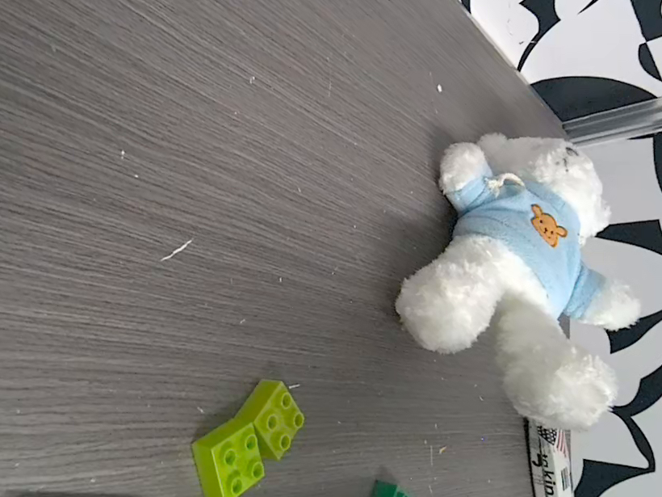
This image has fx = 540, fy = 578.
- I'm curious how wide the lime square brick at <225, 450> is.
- Approximately 3.6 cm
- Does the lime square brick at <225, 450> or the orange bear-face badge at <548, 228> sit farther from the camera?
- The orange bear-face badge
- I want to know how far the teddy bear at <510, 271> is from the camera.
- Approximately 46.8 cm
